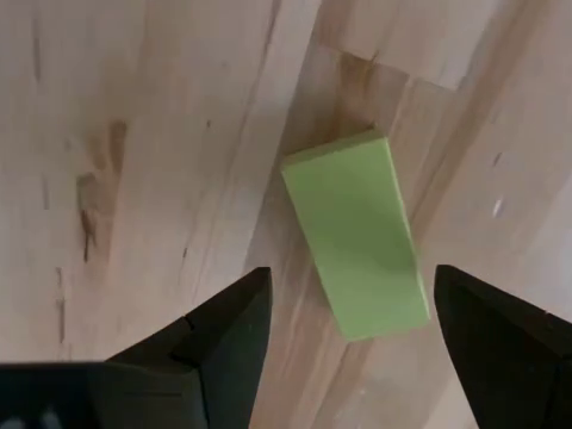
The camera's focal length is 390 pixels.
**Question:** How far off is the green block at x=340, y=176 from whoever took this picture?
**Answer:** 4.1 in

**Question:** Tell me if the tool tip is pointed at the green block with no more than 2 in of miss.
**Answer:** Yes

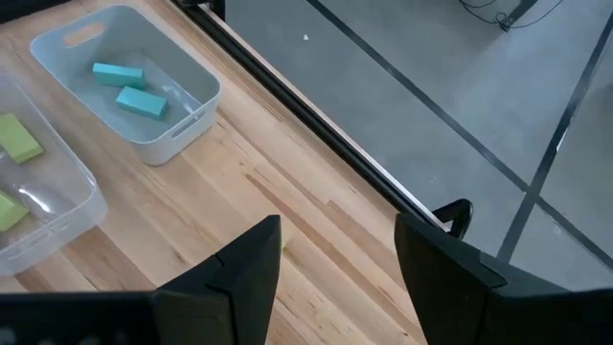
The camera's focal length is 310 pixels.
**Question:** How far off is the cyan block at x=139, y=102 from whoever took this picture?
**Answer:** 17.3 in

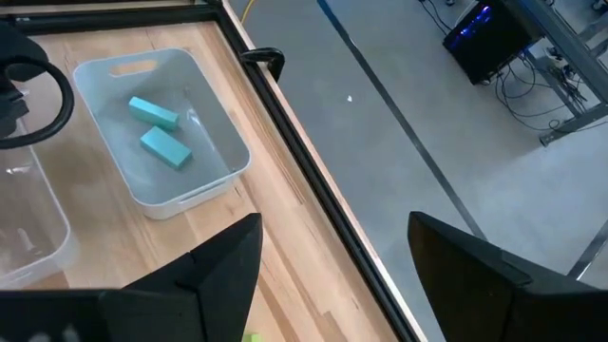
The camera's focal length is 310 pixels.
**Question:** How far off is the small cyan block at x=159, y=142 from whoever took this picture?
**Answer:** 16.1 in

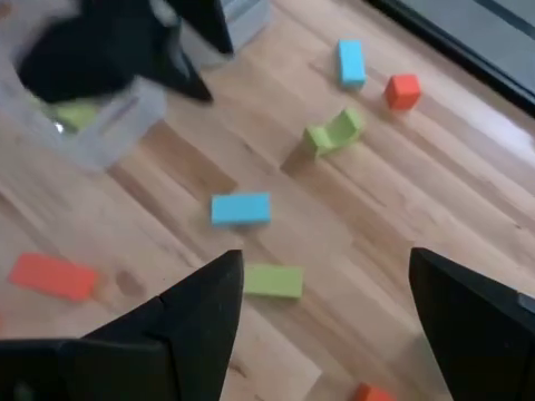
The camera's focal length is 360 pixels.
**Question:** How far off is the red-orange block at x=402, y=93 from whoever took this picture?
**Answer:** 16.9 in

